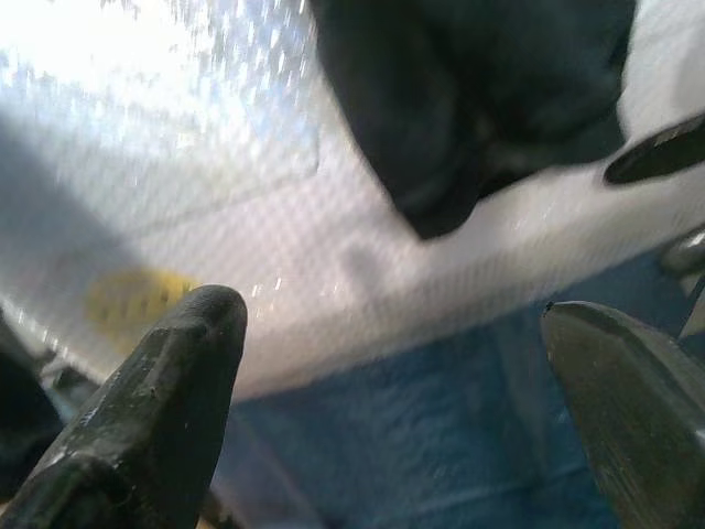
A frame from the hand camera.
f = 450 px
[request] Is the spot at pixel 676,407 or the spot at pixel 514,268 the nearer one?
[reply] The spot at pixel 676,407.
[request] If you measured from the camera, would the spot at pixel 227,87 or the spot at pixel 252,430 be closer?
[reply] The spot at pixel 227,87.
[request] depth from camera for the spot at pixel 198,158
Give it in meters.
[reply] Roughly 0.223 m.
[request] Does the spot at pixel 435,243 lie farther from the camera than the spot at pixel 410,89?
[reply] Yes.
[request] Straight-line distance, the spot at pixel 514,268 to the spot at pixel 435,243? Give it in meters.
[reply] Roughly 0.080 m.
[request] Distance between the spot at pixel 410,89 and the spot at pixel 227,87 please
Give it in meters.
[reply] Roughly 0.087 m.
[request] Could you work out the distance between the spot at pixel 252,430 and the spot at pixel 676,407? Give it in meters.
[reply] Roughly 0.330 m.
